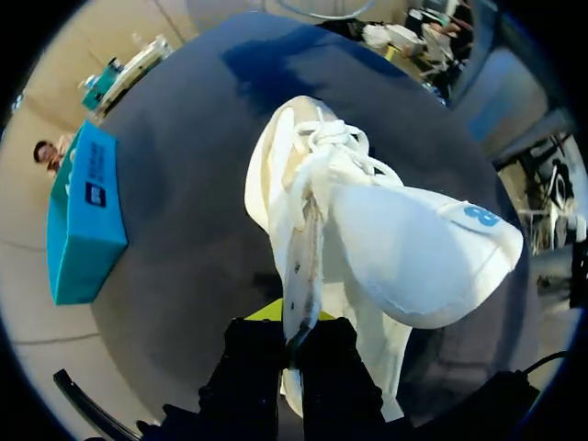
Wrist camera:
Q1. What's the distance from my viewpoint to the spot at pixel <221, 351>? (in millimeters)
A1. 219 millimeters.

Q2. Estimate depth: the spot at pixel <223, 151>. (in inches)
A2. 10.5 inches.

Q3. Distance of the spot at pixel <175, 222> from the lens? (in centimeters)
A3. 26.1 centimeters.

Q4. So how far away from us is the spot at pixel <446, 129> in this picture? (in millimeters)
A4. 223 millimeters.

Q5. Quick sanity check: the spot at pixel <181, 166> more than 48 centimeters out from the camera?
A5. No.

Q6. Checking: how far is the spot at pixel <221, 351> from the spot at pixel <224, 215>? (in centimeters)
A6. 19.4 centimeters.

